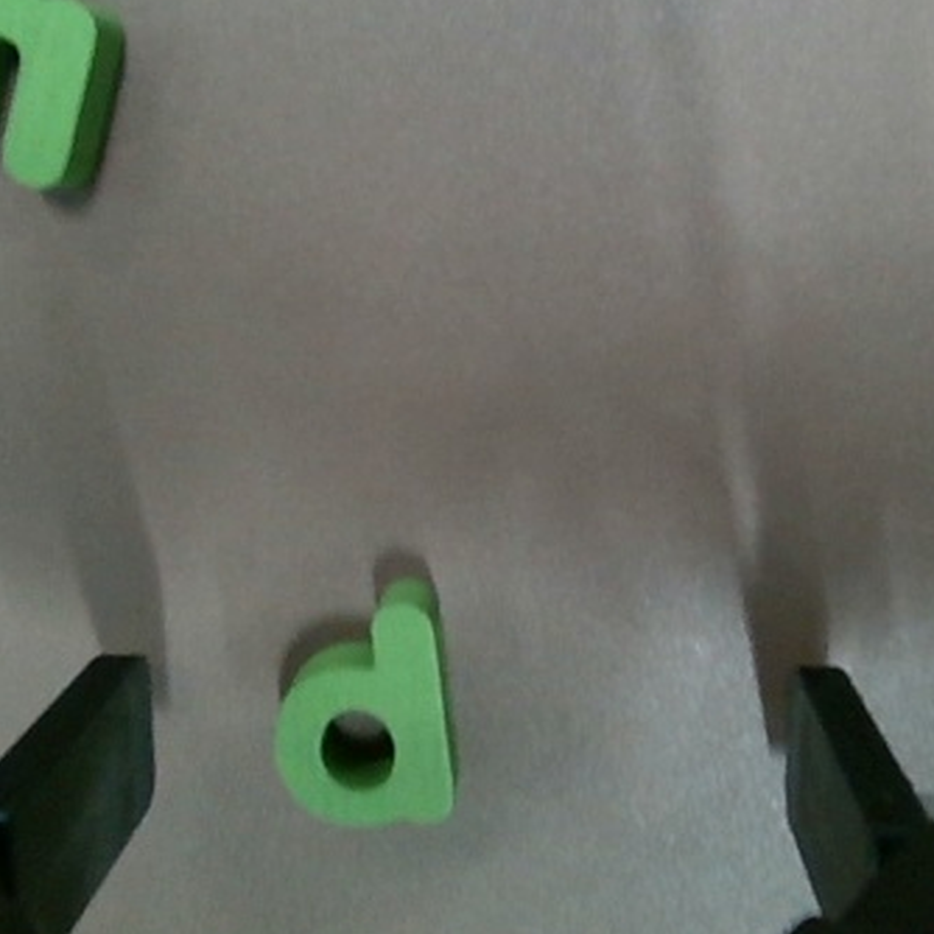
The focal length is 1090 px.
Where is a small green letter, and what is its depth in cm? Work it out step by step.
Pixel: (348, 778)
Edges: (279, 717), (446, 698)
Apparent span = sqrt((446 - 279)^2 + (717 - 698)^2) = 168 px
Physical span ≈ 2.3 cm
Depth = focal length * physical span / apparent span = 1090 * 2.3 / 168 = 14.9 cm
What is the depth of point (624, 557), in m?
0.149
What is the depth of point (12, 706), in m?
0.158
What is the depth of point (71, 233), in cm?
14.7
